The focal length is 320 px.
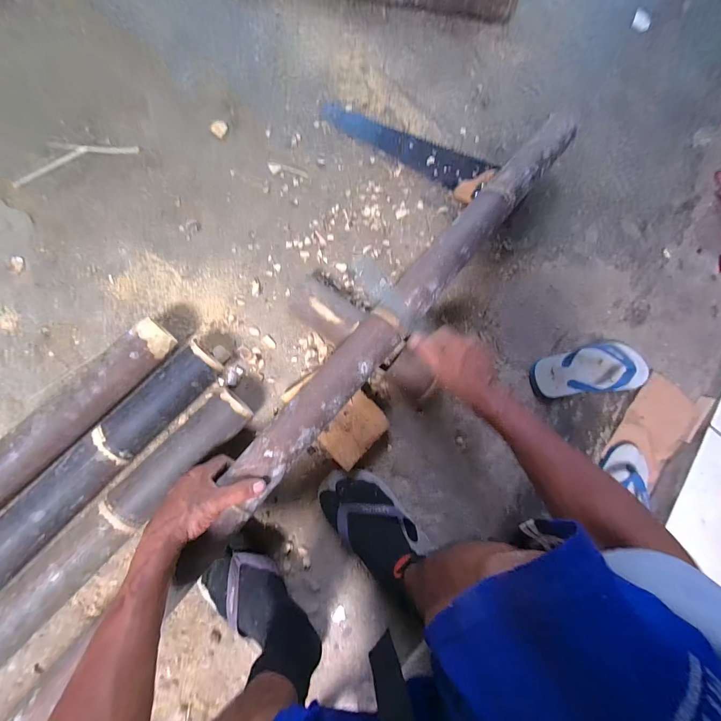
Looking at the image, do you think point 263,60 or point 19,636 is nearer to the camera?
point 19,636

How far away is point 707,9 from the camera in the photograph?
0.838 m

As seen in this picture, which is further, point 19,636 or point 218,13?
point 218,13

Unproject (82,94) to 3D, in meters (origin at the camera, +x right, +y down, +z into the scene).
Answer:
(-0.495, -0.474, 0.574)

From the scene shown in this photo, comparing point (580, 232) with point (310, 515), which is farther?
point (580, 232)

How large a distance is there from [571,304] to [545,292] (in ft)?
0.207

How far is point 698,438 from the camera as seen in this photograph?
64.1cm

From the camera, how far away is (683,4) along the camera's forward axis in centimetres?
84.4

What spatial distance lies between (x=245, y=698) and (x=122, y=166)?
800mm

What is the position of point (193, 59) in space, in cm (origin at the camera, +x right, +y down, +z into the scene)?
(-31.9, -57.6, 61.5)

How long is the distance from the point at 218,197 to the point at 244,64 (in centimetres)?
28.1

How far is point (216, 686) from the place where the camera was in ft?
1.671

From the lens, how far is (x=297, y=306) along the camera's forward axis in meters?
0.557

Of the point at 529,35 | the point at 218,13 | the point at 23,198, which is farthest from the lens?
the point at 529,35

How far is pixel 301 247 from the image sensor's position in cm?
62.2

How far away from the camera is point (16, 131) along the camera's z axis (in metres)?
0.550

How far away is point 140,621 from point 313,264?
0.552 metres

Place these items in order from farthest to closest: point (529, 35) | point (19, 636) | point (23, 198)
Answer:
point (529, 35) > point (23, 198) > point (19, 636)

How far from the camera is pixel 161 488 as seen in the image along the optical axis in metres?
0.482

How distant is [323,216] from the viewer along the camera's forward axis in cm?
63.8

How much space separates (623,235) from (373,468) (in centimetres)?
76.5

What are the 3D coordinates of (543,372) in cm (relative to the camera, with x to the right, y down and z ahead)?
(36.8, 2.4, 64.9)

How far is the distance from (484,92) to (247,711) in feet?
3.614
